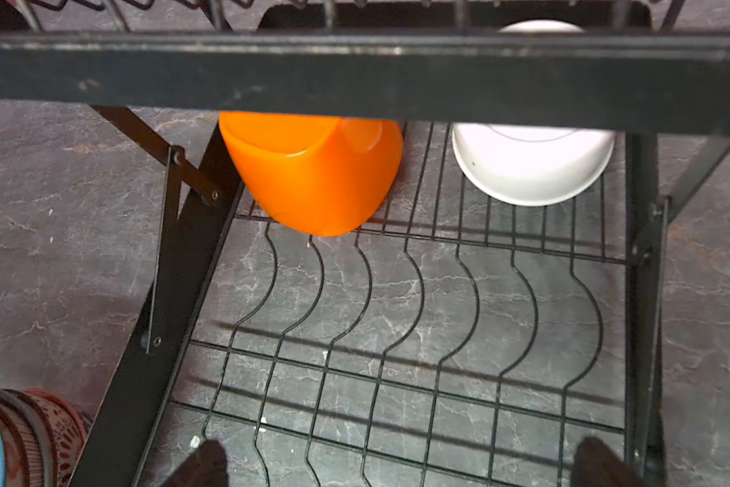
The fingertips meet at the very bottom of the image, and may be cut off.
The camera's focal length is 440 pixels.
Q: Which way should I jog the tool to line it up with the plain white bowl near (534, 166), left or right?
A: right
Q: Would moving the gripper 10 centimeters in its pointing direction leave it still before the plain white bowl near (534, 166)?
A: yes
